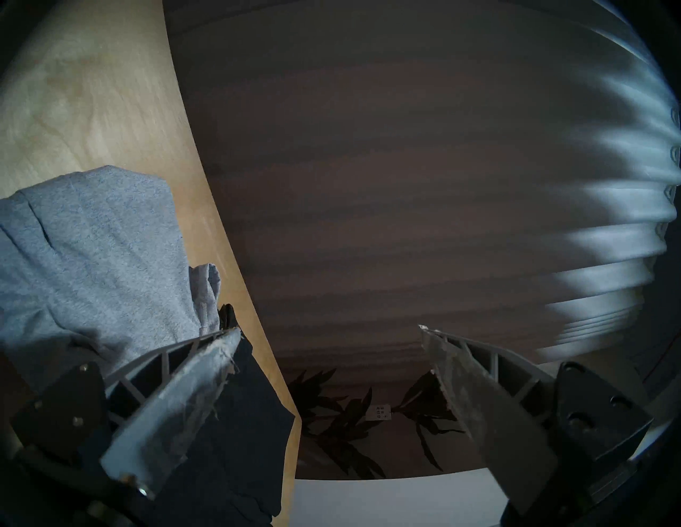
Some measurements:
(1) Find the distance between the spot at pixel (x=87, y=322) and the camera. Report lengths in millimeters. No need to be exact.
Solution: The depth is 152 mm.
(2) Give the depth of the spot at pixel (x=544, y=142) relative to the camera. Report lengths in millimeters. No need to be exact.
Solution: About 786 mm from the camera.
(3) Let me know the depth of the spot at pixel (x=237, y=424). Report lengths in millimeters. No need to be exact.
Solution: Roughly 371 mm from the viewpoint.
